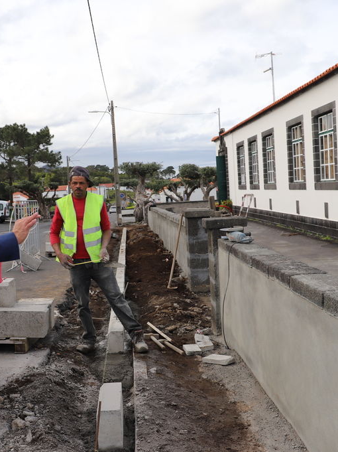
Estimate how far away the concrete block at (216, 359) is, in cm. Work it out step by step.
Endpoints: (202, 357), (235, 361)
True size ~ 31.9 cm
Apparent size = sqrt((235 - 202)**2 + (361 - 357)**2) = 33 px
Focal length ~ 530 px
Depth = focal length * true size / apparent size = 530 * 31.9 / 33 = 512.3 cm
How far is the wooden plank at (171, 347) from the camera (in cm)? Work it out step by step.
Endpoints: (161, 340), (184, 354)
True size ~ 28.7 cm
Apparent size = sqrt((184 - 161)**2 + (354 - 340)**2) = 27 px
Depth = focal length * true size / apparent size = 530 * 28.7 / 27 = 563.4 cm
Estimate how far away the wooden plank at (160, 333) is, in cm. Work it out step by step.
Endpoints: (147, 322), (171, 341)
True size ~ 35.7 cm
Apparent size = sqrt((171 - 147)**2 + (341 - 322)**2) = 31 px
Depth = focal length * true size / apparent size = 530 * 35.7 / 31 = 610.4 cm
